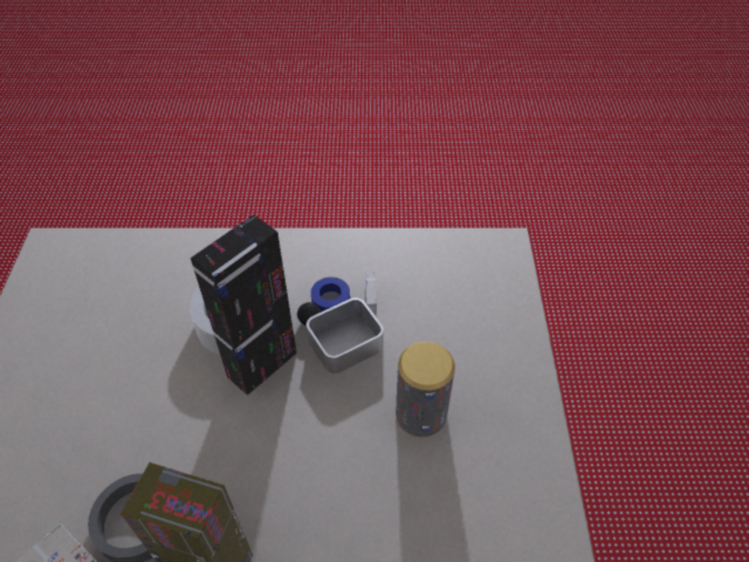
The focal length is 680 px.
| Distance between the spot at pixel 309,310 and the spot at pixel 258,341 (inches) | 4.7 |
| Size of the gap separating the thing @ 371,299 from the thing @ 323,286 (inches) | 0.9 |
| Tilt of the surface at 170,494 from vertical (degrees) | 90 |
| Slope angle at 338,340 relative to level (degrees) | 0 |
